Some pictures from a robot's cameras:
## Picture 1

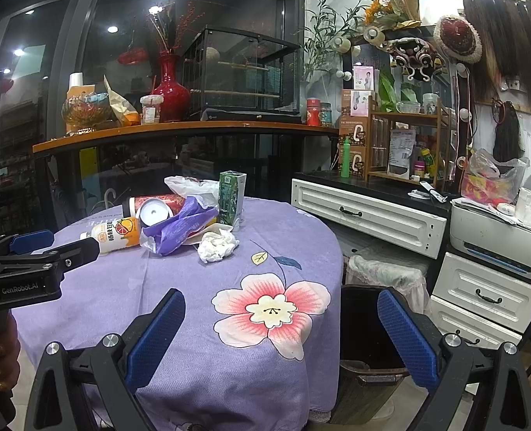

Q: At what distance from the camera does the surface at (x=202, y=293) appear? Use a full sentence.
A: In this image, the depth of the surface at (x=202, y=293) is roughly 32 cm.
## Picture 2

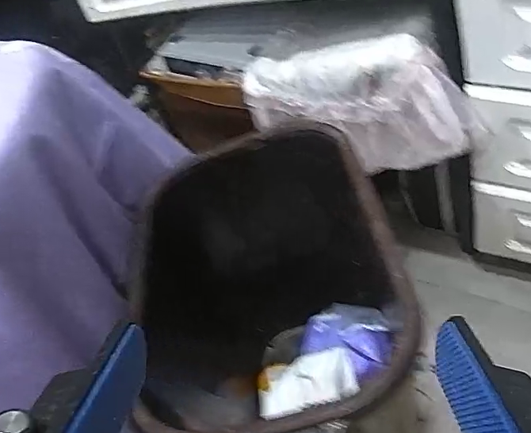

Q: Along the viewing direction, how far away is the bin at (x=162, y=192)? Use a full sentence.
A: The bin at (x=162, y=192) has a depth from the camera of 47 cm.
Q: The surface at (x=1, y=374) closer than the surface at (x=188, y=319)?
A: Yes
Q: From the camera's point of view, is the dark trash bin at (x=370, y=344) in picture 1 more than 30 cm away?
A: Yes
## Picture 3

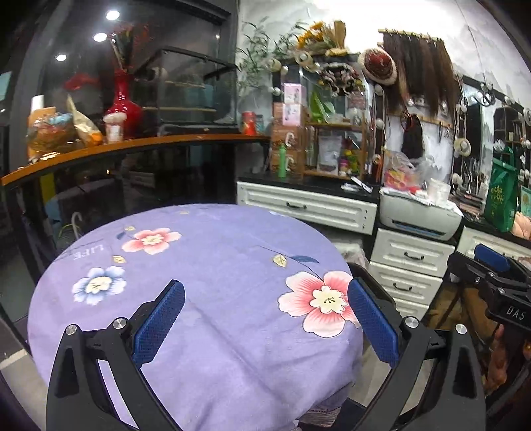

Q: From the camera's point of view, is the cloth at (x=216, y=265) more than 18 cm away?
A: Yes
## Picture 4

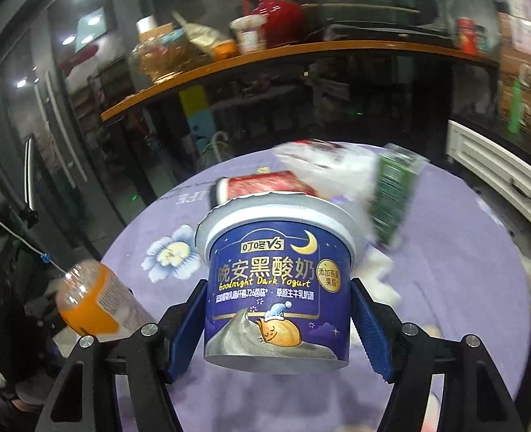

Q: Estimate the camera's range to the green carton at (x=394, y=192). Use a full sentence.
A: From the lens, the green carton at (x=394, y=192) is about 22 cm away.
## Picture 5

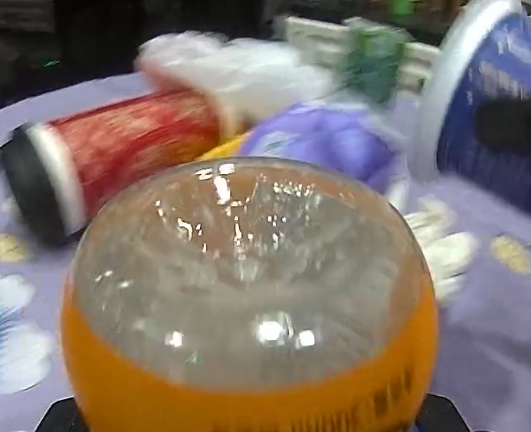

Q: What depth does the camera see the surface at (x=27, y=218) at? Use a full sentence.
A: The camera is separated from the surface at (x=27, y=218) by 28 cm.
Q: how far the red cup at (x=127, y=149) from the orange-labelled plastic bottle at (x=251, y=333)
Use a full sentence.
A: The segment joining the red cup at (x=127, y=149) and the orange-labelled plastic bottle at (x=251, y=333) has a length of 27 cm.
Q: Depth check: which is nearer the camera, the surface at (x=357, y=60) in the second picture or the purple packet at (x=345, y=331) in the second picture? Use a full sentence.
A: Out of the surface at (x=357, y=60) in the second picture and the purple packet at (x=345, y=331) in the second picture, closest to the camera is the purple packet at (x=345, y=331) in the second picture.
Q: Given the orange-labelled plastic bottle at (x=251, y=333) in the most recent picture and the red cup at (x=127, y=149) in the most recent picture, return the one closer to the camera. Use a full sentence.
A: In the depth comparison of the orange-labelled plastic bottle at (x=251, y=333) in the most recent picture and the red cup at (x=127, y=149) in the most recent picture, the closer one is the orange-labelled plastic bottle.
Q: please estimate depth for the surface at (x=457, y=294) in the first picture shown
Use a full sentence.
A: The surface at (x=457, y=294) in the first picture shown appears at a camera distance of 59 cm.
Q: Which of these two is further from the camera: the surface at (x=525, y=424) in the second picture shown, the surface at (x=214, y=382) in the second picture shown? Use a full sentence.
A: Of the surface at (x=525, y=424) in the second picture shown and the surface at (x=214, y=382) in the second picture shown, the one farther from the camera is the surface at (x=214, y=382) in the second picture shown.
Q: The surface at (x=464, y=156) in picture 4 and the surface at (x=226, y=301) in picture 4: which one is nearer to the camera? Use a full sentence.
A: When the surface at (x=464, y=156) in picture 4 and the surface at (x=226, y=301) in picture 4 are compared by distance to the camera, the closer is the surface at (x=226, y=301) in picture 4.
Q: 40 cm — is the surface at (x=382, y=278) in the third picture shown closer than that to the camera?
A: No
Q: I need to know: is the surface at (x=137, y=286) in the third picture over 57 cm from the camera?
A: No
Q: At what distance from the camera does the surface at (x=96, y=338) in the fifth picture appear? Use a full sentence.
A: Relative to the camera, the surface at (x=96, y=338) in the fifth picture sits at a depth of 7 cm.
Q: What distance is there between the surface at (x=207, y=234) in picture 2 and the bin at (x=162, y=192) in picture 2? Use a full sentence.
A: The straight-line distance between the surface at (x=207, y=234) in picture 2 and the bin at (x=162, y=192) in picture 2 is 8 cm.
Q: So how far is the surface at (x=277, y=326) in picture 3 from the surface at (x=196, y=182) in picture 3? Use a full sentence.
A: Taking depth into account, the surface at (x=277, y=326) in picture 3 and the surface at (x=196, y=182) in picture 3 are 177 cm apart.
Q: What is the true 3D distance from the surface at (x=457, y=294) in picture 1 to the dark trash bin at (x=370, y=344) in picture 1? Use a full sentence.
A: distance from the surface at (x=457, y=294) in picture 1 to the dark trash bin at (x=370, y=344) in picture 1 is roughly 36 cm
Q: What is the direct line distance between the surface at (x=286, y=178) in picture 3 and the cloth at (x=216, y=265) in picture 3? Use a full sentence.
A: The surface at (x=286, y=178) in picture 3 and the cloth at (x=216, y=265) in picture 3 sit about 86 cm from each other.
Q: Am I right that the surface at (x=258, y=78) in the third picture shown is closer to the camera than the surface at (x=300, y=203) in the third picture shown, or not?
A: No
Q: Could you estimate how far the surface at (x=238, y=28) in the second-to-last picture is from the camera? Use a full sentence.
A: The image puts the surface at (x=238, y=28) in the second-to-last picture at a depth of 52 cm.
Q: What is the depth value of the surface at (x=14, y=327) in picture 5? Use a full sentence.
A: The surface at (x=14, y=327) in picture 5 is at a depth of 25 cm.
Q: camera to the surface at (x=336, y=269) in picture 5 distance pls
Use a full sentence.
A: The range from the camera to the surface at (x=336, y=269) in picture 5 is 8 cm.
